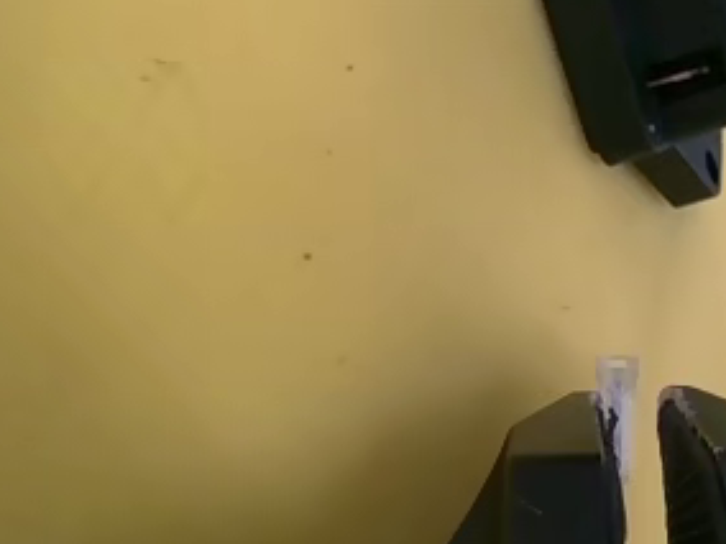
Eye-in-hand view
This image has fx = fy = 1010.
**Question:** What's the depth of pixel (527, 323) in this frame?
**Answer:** Around 0.114 m.

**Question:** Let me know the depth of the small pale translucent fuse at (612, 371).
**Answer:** Around 0.115 m.

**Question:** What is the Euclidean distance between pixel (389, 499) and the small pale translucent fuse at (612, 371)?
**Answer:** Around 0.039 m.

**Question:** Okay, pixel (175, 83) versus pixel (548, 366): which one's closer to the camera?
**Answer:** Pixel (175, 83).

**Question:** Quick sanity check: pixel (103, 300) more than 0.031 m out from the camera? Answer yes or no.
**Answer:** Yes.

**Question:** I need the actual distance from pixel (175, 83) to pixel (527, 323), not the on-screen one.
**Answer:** Around 0.050 m.

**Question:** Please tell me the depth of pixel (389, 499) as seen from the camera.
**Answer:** Around 0.087 m.

